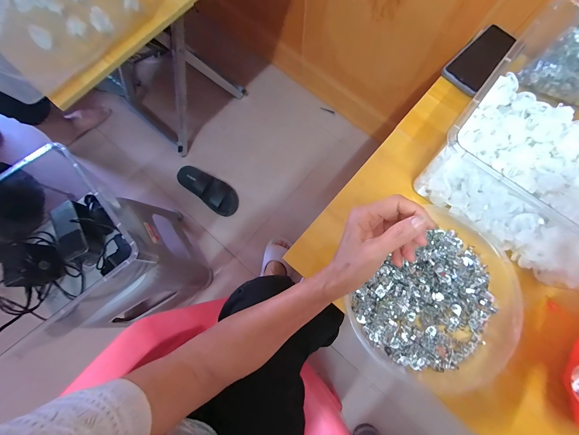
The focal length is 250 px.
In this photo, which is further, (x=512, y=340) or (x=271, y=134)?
(x=271, y=134)

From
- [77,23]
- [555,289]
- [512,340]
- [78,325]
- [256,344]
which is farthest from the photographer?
[78,325]

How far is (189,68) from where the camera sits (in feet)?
2.581

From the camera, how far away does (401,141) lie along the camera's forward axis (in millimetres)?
431

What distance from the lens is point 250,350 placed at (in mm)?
294

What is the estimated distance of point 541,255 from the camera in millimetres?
343

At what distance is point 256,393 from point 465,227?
41.1 centimetres

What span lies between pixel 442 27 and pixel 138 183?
1.175 m

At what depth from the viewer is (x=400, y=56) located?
2.217 feet

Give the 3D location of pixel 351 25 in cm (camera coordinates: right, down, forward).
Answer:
(17.9, -55.0, 72.7)

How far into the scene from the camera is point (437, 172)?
38.6 cm

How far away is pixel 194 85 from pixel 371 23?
57.9 cm

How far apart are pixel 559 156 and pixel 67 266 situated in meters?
0.952

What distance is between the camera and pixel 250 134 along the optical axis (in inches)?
41.92

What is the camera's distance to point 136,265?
1.905ft

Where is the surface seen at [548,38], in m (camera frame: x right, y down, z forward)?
(0.460, -0.318, 0.451)

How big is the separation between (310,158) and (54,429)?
97.1cm

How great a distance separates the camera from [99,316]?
0.573m

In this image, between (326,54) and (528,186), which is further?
(326,54)

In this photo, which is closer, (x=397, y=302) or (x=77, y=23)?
(x=397, y=302)

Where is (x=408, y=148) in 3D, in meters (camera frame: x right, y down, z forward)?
(0.201, -0.116, 0.428)

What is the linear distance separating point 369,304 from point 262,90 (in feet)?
3.323

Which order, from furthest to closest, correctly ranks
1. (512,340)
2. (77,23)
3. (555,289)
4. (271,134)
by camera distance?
1. (271,134)
2. (77,23)
3. (555,289)
4. (512,340)
